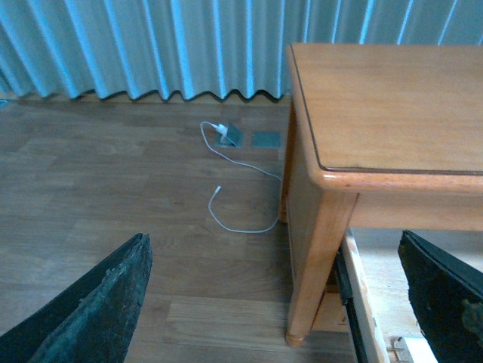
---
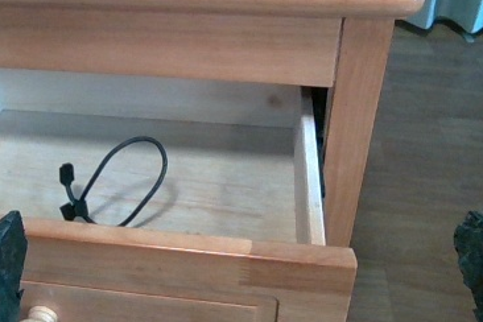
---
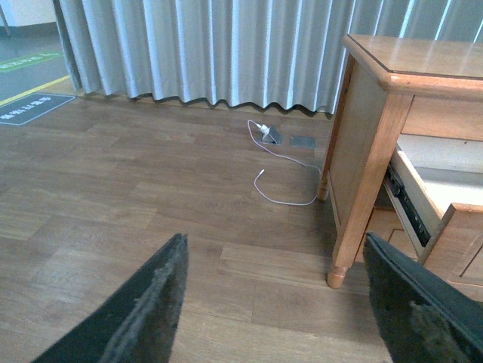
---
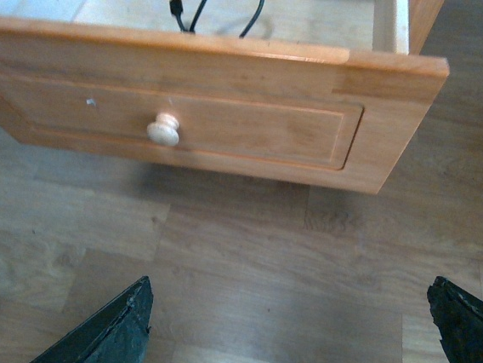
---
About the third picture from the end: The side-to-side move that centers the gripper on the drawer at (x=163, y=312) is 2.5 centimetres left.
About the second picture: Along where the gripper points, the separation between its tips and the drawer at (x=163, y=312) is 13.8 centimetres.
